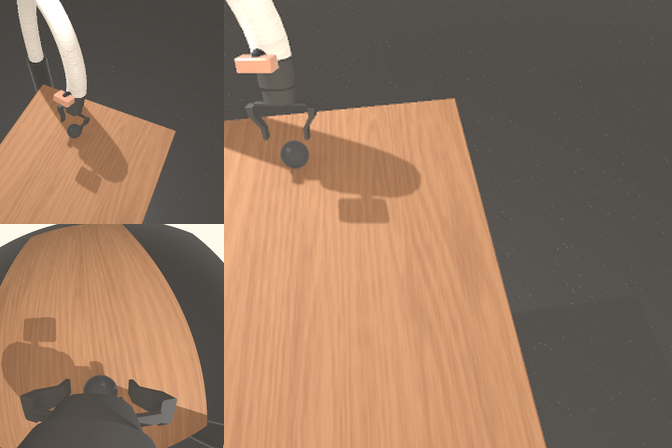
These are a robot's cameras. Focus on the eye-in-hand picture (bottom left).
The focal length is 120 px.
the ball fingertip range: 25 mm
